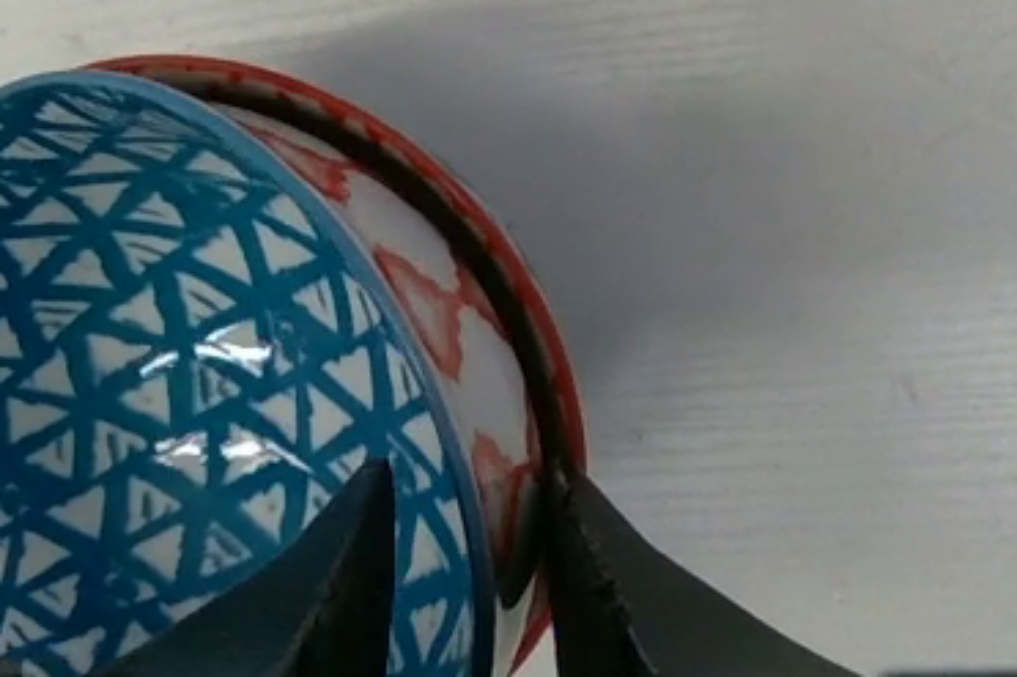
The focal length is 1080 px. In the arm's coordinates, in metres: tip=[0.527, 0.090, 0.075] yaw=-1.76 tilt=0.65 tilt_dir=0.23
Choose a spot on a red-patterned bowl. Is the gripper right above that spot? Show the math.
Red-patterned bowl: pixel (461, 272)
Going straight down, the gripper lands at: (571, 334)
Offset right in the image: about -0.003 m
Offset up in the image: about 0.025 m
Image right, in the arm's axes = (cos(yaw), sin(yaw)) = (cos(-1.76), sin(-1.76)) = (-0.188, -0.982)
Image up, in the arm's axes = (-sin(yaw), cos(yaw)) = (0.982, -0.188)
Move = offset right * image right + offset up * image up = -0.003 * (-0.188, -0.982) + 0.025 * (0.982, -0.188) = (0.025, -0.002) m
Goal = tip + move = (0.527, 0.090) + (0.025, -0.002) = (0.552, 0.088) m
Distance to move = sqrt(0.025^2 + (-0.002)^2) = 0.025 m
Lined up (within 0.02 m)? 0.025 >= 0.02, so no
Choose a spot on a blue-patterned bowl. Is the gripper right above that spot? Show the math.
Blue-patterned bowl: pixel (160, 396)
Going straight down, the gripper lands at: (571, 334)
Offset right in the image: about -0.069 m
Offset up in the image: about -0.009 m
Image right, in the arm's axes = (cos(yaw), sin(yaw)) = (cos(-1.76), sin(-1.76)) = (-0.188, -0.982)
Image up, in the arm's axes = (-sin(yaw), cos(yaw)) = (0.982, -0.188)
Move = offset right * image right + offset up * image up = -0.069 * (-0.188, -0.982) + (-0.009) * (0.982, -0.188) = (0.004, 0.069) m
Goal = tip + move = (0.527, 0.090) + (0.004, 0.069) = (0.531, 0.159) m
Distance to move = sqrt(0.004^2 + 0.069^2) = 0.069 m
Lined up (within 0.02 m)? 0.069 >= 0.02, so no
